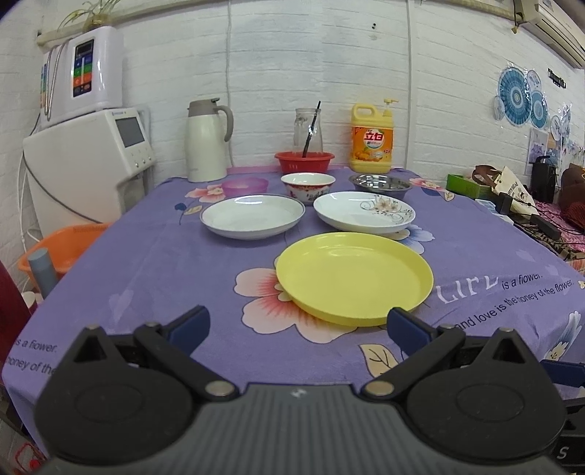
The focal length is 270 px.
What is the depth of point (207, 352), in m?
0.214
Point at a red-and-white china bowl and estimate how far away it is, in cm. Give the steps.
Location: (308, 186)
Edge pixels: (286, 188), (329, 188)
Size in pixels = 329 - 286 = 43 px
Physical size ≈ 8.6 cm
Distance = focal length · physical size / size in pixels = 270 · 8.6 / 43 = 54.0 cm
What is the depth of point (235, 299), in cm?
28.4
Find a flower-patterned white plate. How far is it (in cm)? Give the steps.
Location: (363, 212)
Edge pixels: (313, 206), (414, 218)
Size in pixels = √((414 - 313)² + (218 - 206)²) = 102 px
Physical size ≈ 17.4 cm
Distance = focal length · physical size / size in pixels = 270 · 17.4 / 102 = 46.1 cm
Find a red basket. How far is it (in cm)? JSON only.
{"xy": [304, 160], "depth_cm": 74.8}
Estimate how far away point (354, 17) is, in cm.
71.6
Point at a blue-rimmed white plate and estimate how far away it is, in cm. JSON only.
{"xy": [252, 215], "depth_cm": 48.0}
